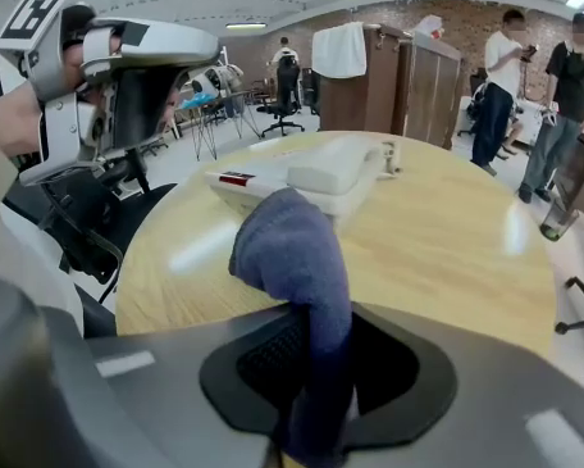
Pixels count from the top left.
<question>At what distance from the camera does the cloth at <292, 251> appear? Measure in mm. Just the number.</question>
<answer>102</answer>
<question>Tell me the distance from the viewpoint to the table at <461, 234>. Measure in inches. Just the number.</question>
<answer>6.3</answer>
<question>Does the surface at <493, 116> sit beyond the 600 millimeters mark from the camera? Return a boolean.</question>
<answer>true</answer>
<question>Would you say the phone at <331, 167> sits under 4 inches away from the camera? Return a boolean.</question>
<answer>false</answer>
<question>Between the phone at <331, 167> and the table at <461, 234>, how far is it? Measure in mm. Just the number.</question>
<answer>168</answer>
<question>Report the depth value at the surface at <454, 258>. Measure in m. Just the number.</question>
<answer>0.146</answer>
